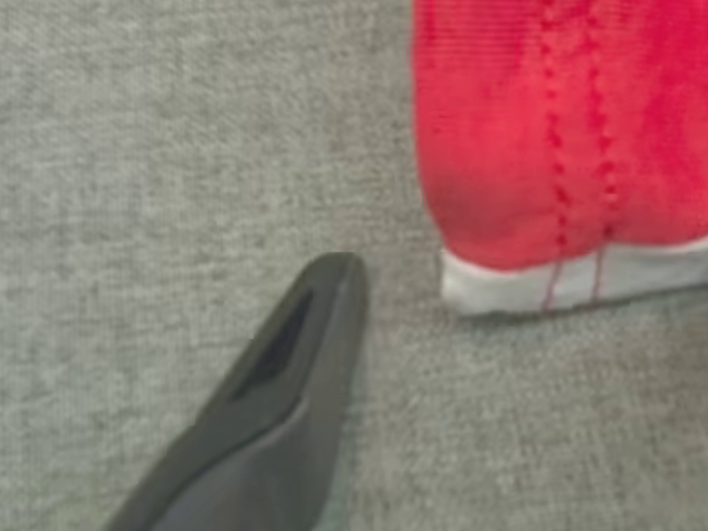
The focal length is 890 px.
Out of the surface at 330,154 and the surface at 696,91, the one further from the camera is the surface at 330,154.
The depth at the surface at 431,336 is 10.2 centimetres.
Measured from the camera, the surface at 694,321 is 10.0 centimetres away.
The estimated distance from the surface at 696,91 to the surface at 411,178 is 4.0 centimetres.
The segment joining the surface at 143,136 and the surface at 694,321 has a length of 7.0 centimetres.
Taking depth into account, the surface at 431,336 and the surface at 346,287 are 1.2 centimetres apart.
Judging by eye, the surface at 143,136 is 11.3 centimetres from the camera.
